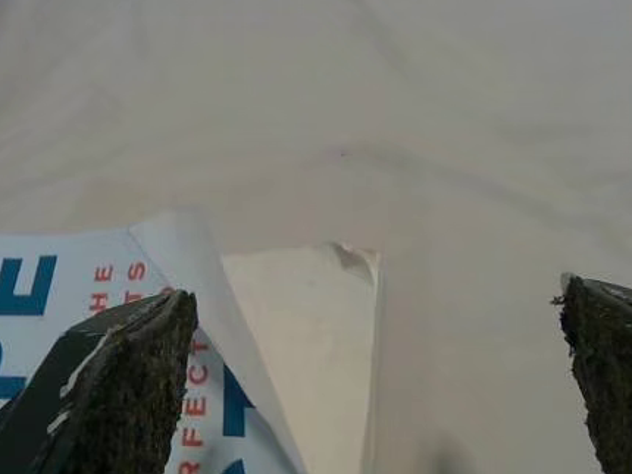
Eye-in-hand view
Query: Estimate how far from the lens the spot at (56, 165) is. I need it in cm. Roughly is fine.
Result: I'd estimate 32 cm.
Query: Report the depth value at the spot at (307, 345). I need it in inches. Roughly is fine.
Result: I'd estimate 8 in.
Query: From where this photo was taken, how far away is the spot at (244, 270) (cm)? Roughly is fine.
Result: About 22 cm.
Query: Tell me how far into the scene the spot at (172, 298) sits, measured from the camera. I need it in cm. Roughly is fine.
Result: Estimated at 10 cm.
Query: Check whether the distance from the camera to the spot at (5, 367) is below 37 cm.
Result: Yes.
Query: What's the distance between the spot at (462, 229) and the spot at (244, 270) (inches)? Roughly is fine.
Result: About 3 in, straight-line.
